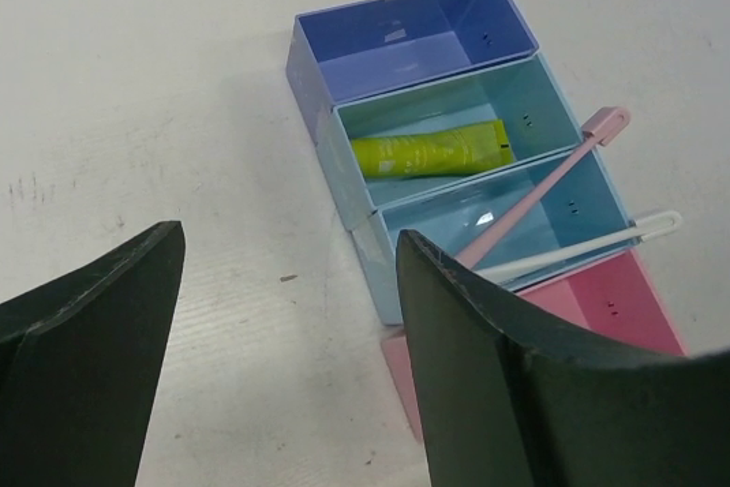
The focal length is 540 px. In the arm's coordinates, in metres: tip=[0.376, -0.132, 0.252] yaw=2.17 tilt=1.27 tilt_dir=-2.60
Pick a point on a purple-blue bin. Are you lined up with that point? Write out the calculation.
Purple-blue bin: pixel (358, 51)
Where the gripper would land, going straight down: (241, 328)
Error right in the picture: about 0.082 m
Error up in the picture: about 0.223 m
Picture right, in the arm's axes = (cos(yaw), sin(yaw)) = (cos(2.17), sin(2.17)) = (-0.564, 0.826)
Picture up, in the arm's axes = (-sin(yaw), cos(yaw)) = (-0.826, -0.564)
Move = error right * picture right + error up * picture up = 0.082 * (-0.564, 0.826) + 0.223 * (-0.826, -0.564) = (-0.230, -0.058) m
Goal = tip + move = (0.376, -0.132) + (-0.230, -0.058) = (0.146, -0.190) m
Length of the move = sqrt((-0.230)^2 + (-0.058)^2) = 0.237 m
Lined up (within 0.02 m)? 0.237 >= 0.02, so no
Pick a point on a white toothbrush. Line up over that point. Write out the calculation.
White toothbrush: pixel (655, 224)
Where the gripper would land, going straight down: (241, 328)
Error right in the picture: about 0.258 m
Error up in the picture: about 0.062 m
Picture right, in the arm's axes = (cos(yaw), sin(yaw)) = (cos(2.17), sin(2.17)) = (-0.564, 0.826)
Picture up, in the arm's axes = (-sin(yaw), cos(yaw)) = (-0.826, -0.564)
Move = error right * picture right + error up * picture up = 0.258 * (-0.564, 0.826) + 0.062 * (-0.826, -0.564) = (-0.197, 0.178) m
Goal = tip + move = (0.376, -0.132) + (-0.197, 0.178) = (0.179, 0.046) m
Length of the move = sqrt((-0.197)^2 + 0.178^2) = 0.266 m
Lined up before the move (within 0.02 m)? 0.266 >= 0.02, so no
